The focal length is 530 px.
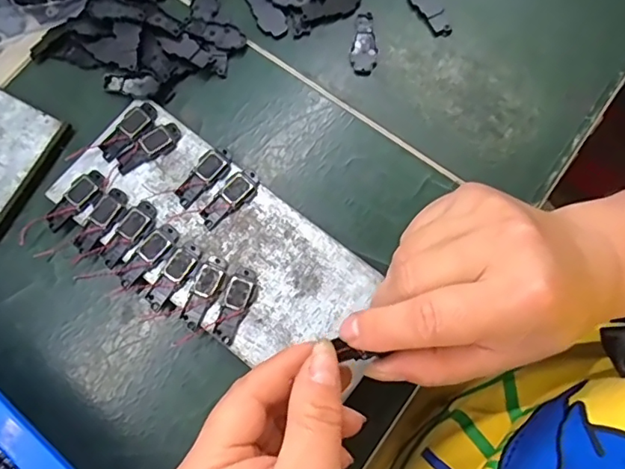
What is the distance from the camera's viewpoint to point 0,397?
23.3 cm

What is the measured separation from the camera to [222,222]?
288mm

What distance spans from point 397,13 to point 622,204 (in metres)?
0.172

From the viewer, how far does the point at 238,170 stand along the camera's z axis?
295mm

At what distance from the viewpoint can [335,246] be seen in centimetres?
28.2

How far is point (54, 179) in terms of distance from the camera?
0.299 meters

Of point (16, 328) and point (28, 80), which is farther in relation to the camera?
point (28, 80)

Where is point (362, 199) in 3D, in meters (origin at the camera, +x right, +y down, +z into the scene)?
(0.028, -0.020, 0.298)

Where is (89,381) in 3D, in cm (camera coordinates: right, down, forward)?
(-11.6, 7.7, 27.4)

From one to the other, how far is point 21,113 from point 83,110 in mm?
33

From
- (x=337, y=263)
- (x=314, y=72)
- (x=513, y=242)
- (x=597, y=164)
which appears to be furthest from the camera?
(x=597, y=164)

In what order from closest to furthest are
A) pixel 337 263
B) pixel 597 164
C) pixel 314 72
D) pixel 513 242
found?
pixel 513 242, pixel 337 263, pixel 314 72, pixel 597 164

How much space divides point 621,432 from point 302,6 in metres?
0.279

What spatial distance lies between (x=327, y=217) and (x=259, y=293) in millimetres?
58

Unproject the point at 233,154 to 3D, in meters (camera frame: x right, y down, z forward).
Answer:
(-0.046, -0.046, 0.305)

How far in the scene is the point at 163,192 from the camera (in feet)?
0.961

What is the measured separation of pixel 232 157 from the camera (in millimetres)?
303

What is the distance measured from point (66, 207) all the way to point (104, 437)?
4.83 inches

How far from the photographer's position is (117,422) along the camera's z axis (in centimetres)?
26.9

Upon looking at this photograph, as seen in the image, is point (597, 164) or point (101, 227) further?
point (597, 164)

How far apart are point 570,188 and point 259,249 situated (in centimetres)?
72.1

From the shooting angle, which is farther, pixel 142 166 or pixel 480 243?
pixel 142 166

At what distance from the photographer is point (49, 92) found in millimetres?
320
